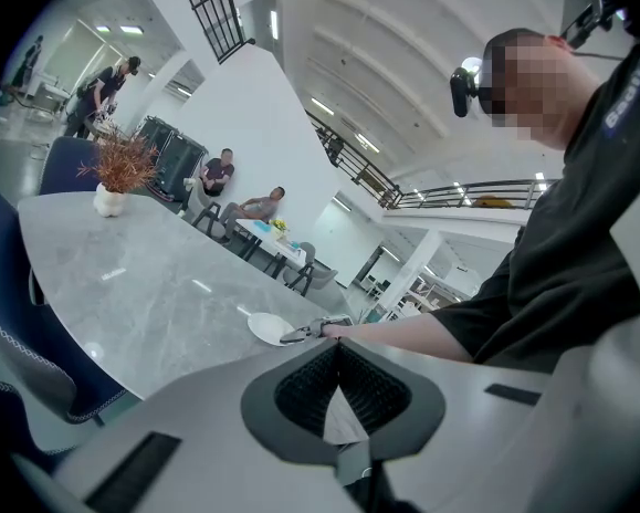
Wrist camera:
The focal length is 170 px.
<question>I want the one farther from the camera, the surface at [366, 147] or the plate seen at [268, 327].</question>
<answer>The surface at [366, 147]</answer>
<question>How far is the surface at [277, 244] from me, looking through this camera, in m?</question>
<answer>1.430 m</answer>
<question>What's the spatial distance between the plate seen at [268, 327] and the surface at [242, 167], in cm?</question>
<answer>330.0 cm</answer>
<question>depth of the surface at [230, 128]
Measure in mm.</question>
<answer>2607 mm</answer>
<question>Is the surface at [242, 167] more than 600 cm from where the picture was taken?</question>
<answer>No</answer>
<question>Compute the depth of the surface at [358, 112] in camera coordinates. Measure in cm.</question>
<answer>547.9 cm</answer>
